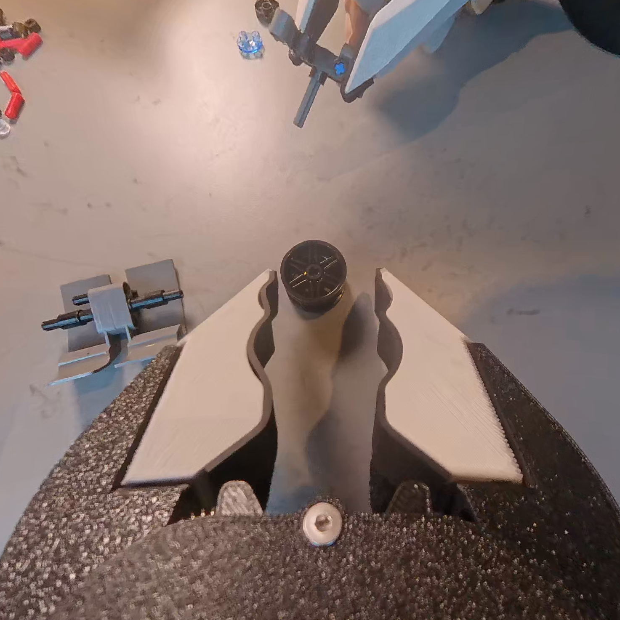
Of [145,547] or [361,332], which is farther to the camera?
[361,332]

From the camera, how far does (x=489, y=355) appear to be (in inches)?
3.47

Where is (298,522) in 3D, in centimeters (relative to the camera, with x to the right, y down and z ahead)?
(-0.2, 3.3, 5.3)

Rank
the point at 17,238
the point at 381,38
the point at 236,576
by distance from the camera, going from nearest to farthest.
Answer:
the point at 236,576 < the point at 381,38 < the point at 17,238

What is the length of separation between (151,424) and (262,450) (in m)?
0.02

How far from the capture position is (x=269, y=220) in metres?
0.19

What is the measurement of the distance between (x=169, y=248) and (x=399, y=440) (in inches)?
6.28

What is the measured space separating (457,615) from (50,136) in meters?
0.27

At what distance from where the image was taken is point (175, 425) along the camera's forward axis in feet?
0.24

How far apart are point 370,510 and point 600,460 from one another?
0.11 metres

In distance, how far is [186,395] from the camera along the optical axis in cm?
8.1

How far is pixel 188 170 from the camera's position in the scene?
197 millimetres

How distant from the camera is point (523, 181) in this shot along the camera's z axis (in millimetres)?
182

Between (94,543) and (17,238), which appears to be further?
(17,238)

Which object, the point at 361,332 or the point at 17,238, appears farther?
the point at 17,238

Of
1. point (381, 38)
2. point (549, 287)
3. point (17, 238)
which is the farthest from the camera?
point (17, 238)

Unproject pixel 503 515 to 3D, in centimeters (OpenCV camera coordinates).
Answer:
(3.3, 3.5, 5.5)

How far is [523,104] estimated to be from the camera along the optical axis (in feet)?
0.64

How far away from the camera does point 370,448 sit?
153mm

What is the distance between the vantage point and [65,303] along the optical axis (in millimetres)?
176

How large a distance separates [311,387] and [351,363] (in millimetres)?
22

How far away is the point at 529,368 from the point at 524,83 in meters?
0.17

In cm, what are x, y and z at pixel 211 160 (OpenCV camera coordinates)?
(-5.5, -8.5, 19.8)
